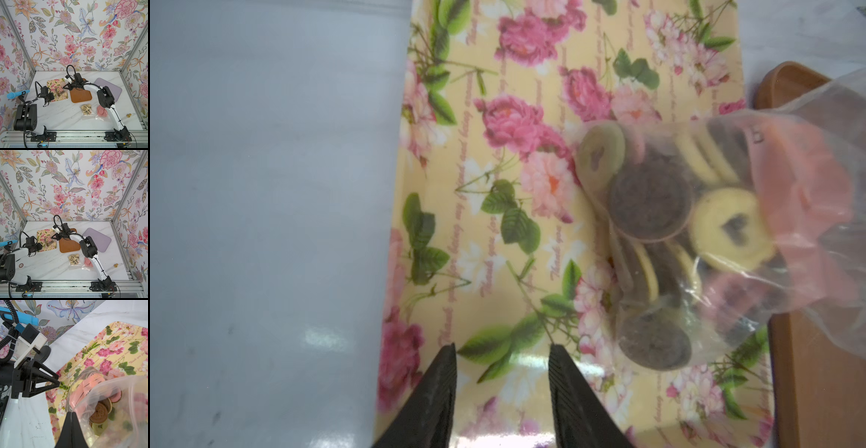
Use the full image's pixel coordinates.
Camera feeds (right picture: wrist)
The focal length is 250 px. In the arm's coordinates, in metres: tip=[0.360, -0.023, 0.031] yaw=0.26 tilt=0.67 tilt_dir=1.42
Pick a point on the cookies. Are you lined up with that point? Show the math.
Cookies: pixel (650, 205)
Spot straight below the gripper: (492, 345)
Offset right in the picture ≈ 0.053 m
Offset up in the picture ≈ 0.054 m
Picture right, in the arm's axes = (cos(yaw), sin(yaw)) = (cos(0.26), sin(0.26)) = (0.966, 0.257)
Picture up, in the arm's axes = (-sin(yaw), cos(yaw)) = (-0.257, 0.966)
Move = offset right × picture right + offset up × picture up = 0.053 × (0.966, 0.257) + 0.054 × (-0.257, 0.966) = (0.037, 0.066) m
New position = tip + move = (0.360, -0.023) + (0.037, 0.066) = (0.397, 0.043) m
Distance to move = √(0.037² + 0.066²) = 0.076 m
Lined up (within 0.02 m)? 0.076 ≥ 0.02, so no
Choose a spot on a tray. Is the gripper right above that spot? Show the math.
Tray: pixel (498, 58)
Spot straight below the gripper: (492, 345)
Offset right in the picture ≈ 0.002 m
Offset up in the picture ≈ 0.130 m
Picture right, in the arm's axes = (cos(yaw), sin(yaw)) = (cos(0.26), sin(0.26)) = (0.966, 0.257)
Picture up, in the arm's axes = (-sin(yaw), cos(yaw)) = (-0.257, 0.966)
Move = offset right × picture right + offset up × picture up = 0.002 × (0.966, 0.257) + 0.130 × (-0.257, 0.966) = (-0.031, 0.126) m
New position = tip + move = (0.360, -0.023) + (-0.031, 0.126) = (0.329, 0.103) m
Distance to move = √((-0.031)² + 0.126²) = 0.130 m
Lined up (within 0.02 m)? 0.130 ≥ 0.02, so no
